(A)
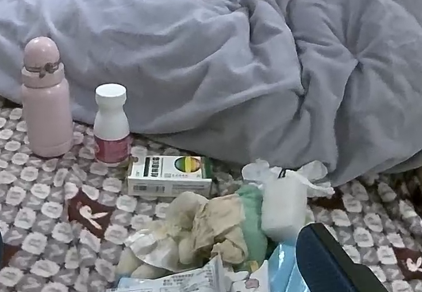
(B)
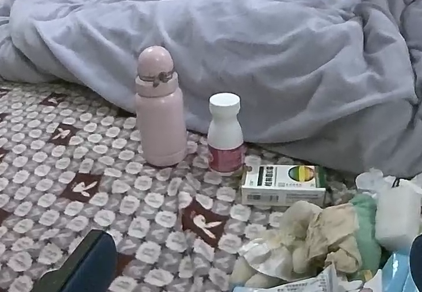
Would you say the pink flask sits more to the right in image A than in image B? no
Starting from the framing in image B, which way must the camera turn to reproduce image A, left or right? right
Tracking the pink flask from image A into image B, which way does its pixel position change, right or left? right
